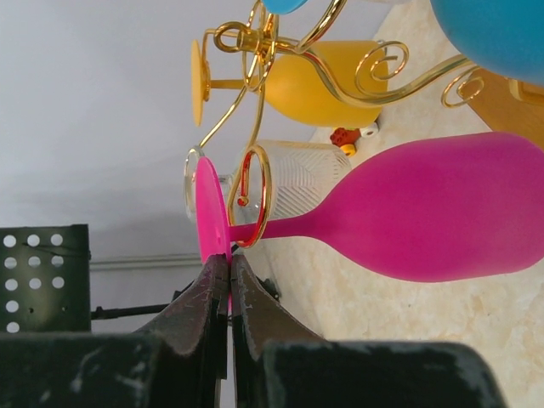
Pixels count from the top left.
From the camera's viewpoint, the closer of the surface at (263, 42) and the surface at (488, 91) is the surface at (263, 42).
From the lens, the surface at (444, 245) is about 0.174 m away.
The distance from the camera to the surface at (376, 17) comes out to 0.590 m.
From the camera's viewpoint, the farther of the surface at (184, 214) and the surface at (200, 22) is the surface at (184, 214).
